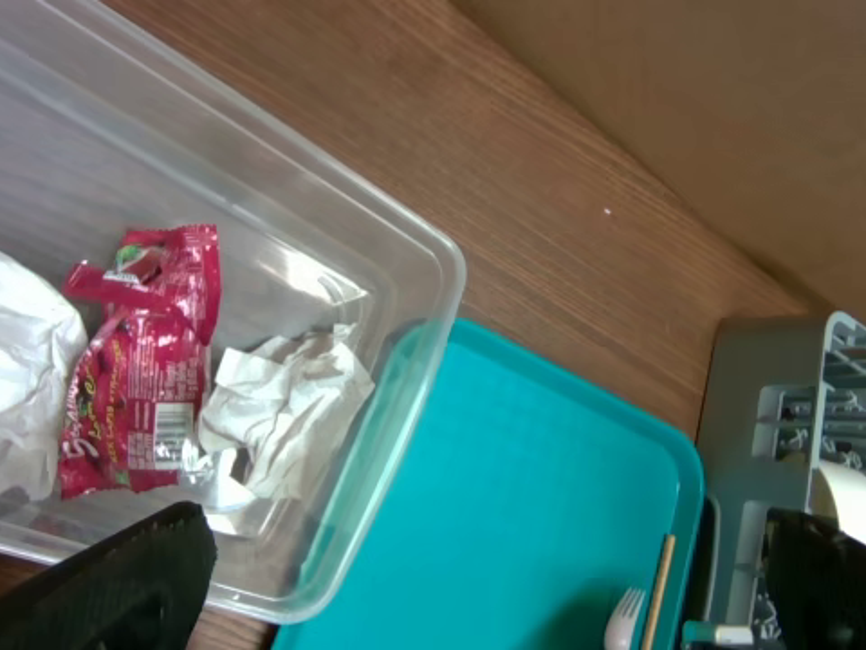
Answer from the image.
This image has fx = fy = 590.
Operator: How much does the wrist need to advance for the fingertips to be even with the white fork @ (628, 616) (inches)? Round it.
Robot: I'd say 9 in.
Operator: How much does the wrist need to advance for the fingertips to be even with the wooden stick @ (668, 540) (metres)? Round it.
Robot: About 0.28 m.
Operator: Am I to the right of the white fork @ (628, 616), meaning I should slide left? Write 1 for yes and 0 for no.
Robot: 0
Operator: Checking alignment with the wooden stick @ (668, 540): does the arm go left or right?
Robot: Pretty sure it's right.
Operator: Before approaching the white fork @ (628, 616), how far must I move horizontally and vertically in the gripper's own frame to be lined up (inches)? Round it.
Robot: Go 4 in right and 13 in down.
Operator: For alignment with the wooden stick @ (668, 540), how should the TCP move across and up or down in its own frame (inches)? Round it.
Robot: Shift 6 in right and 12 in down.
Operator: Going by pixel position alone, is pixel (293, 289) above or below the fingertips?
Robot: Pixel (293, 289) appears above the fingertips in the photo.
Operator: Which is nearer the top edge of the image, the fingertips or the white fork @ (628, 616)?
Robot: The fingertips are nearer the top of the image than the white fork @ (628, 616).
